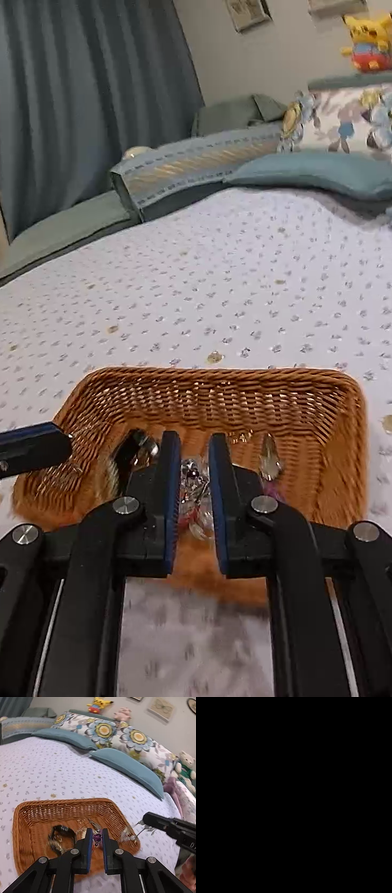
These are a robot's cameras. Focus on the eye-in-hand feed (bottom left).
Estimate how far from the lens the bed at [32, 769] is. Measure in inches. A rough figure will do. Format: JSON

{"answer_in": 16}

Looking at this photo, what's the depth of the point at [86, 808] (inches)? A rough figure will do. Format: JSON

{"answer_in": 12}

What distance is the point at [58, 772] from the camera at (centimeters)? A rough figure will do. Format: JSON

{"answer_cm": 48}

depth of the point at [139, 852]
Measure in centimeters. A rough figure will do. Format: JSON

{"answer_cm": 28}

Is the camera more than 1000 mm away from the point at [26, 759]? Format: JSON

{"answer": false}

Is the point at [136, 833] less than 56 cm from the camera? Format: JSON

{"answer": true}

